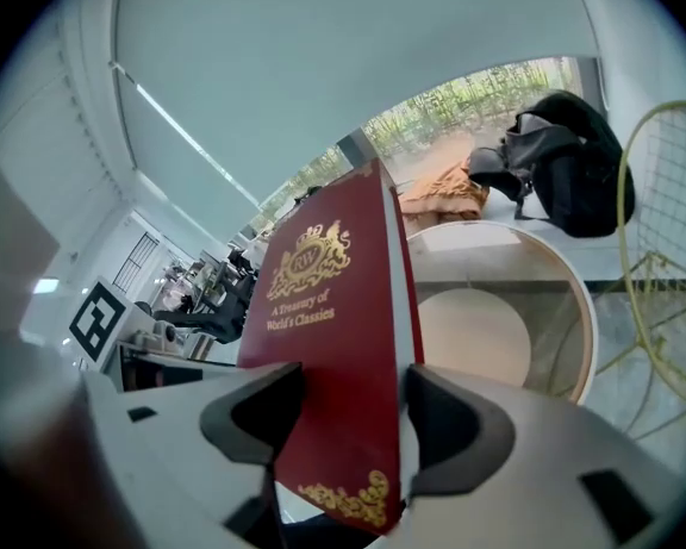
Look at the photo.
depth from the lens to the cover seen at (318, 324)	102 mm
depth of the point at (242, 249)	1860 mm
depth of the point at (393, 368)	72 mm
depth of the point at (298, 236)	138 mm
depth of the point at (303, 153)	683 mm
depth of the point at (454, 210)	449 mm
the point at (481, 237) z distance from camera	423 mm
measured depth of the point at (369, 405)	72 mm
